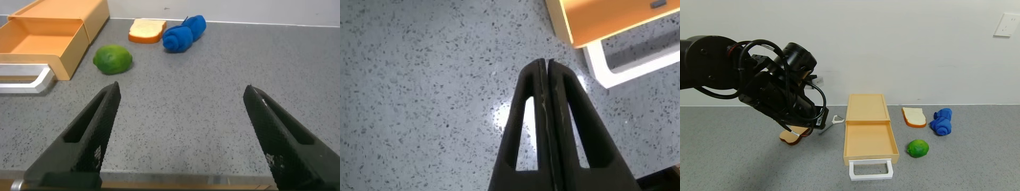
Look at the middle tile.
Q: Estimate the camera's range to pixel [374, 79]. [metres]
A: About 0.308 m
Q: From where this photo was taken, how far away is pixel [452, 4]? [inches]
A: About 11.7 in
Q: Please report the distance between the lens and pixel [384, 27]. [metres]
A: About 0.297 m
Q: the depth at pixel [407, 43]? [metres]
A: About 0.302 m
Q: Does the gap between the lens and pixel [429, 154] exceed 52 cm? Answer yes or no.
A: No
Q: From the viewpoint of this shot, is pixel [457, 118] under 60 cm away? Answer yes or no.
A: Yes
